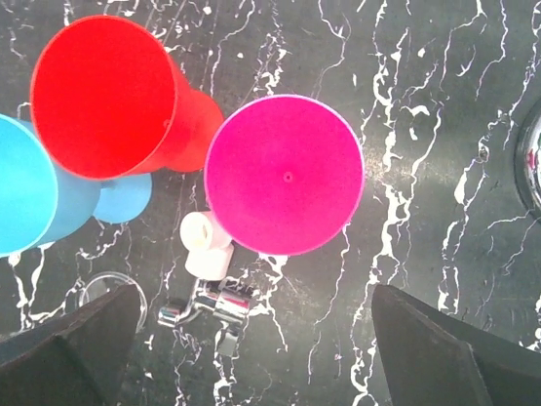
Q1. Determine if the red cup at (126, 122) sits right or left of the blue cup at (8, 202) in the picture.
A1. Right

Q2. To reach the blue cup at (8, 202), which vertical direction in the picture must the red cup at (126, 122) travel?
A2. Down

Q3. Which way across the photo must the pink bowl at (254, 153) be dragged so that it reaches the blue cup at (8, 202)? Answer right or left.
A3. Left

